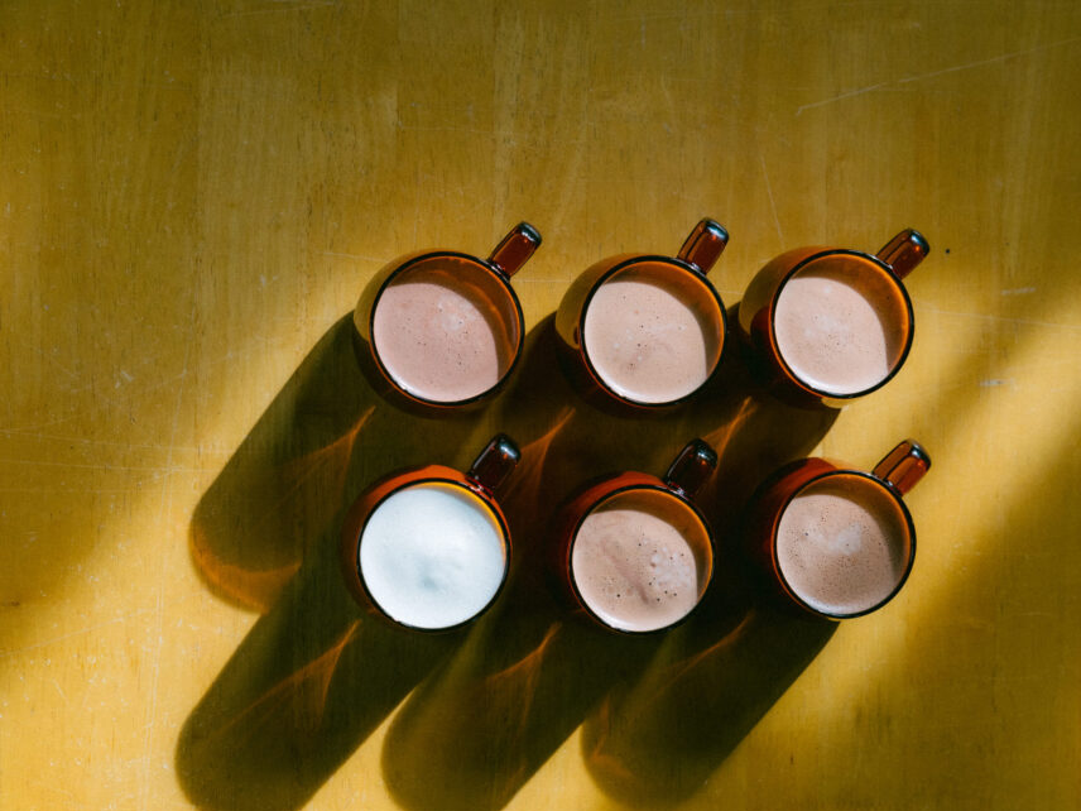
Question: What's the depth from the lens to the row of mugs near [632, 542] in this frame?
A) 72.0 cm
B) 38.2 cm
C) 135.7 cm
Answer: A)

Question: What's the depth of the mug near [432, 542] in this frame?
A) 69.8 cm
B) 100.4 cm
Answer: A)

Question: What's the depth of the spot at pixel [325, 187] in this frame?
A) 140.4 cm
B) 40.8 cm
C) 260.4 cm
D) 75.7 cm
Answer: D)

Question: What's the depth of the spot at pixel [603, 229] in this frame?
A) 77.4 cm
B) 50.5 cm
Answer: A)

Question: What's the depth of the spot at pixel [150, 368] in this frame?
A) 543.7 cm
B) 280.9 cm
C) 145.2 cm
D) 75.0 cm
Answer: D)

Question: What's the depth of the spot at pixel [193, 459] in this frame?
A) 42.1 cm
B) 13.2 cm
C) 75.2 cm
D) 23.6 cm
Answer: C)

